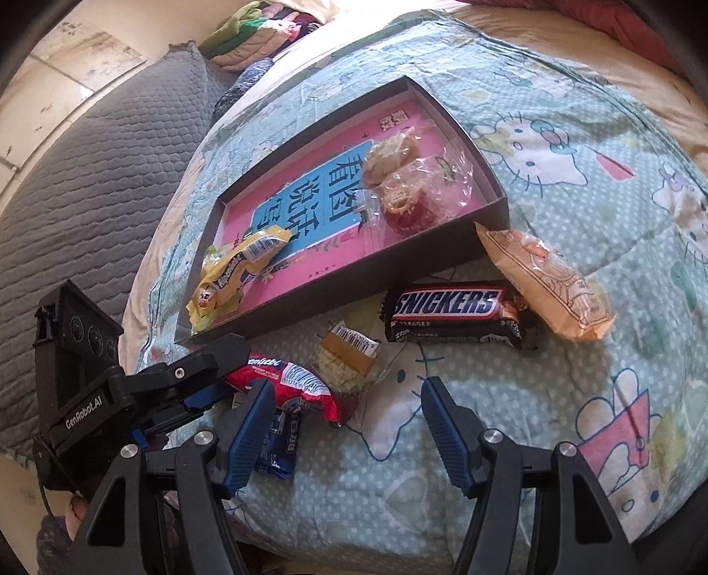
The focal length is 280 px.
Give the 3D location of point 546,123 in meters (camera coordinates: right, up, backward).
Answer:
(0.162, 0.144, -0.160)

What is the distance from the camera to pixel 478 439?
7.1cm

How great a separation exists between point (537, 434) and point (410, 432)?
0.210ft

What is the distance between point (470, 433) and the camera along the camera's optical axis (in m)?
0.074

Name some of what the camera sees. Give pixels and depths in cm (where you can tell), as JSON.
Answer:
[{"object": "bed", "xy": [556, 146], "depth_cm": 14.8}, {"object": "small clear-wrapped biscuit", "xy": [347, 356]}, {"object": "orange pack", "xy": [546, 280], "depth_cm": 9.5}]

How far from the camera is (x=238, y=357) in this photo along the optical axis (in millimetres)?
130

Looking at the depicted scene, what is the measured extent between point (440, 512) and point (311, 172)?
0.313 meters

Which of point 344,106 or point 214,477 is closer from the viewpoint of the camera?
point 214,477

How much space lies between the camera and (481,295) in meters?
0.122

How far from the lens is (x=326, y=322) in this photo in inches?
7.24

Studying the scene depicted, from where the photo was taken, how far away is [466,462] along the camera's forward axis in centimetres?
6.4

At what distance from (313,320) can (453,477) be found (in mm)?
141

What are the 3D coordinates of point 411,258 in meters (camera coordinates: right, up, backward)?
(0.031, 0.016, -0.145)

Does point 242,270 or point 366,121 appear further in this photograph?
point 366,121

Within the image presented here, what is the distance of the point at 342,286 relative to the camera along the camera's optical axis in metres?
0.163

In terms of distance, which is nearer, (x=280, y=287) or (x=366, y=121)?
(x=280, y=287)

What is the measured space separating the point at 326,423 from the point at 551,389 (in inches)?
4.98

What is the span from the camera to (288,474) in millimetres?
136
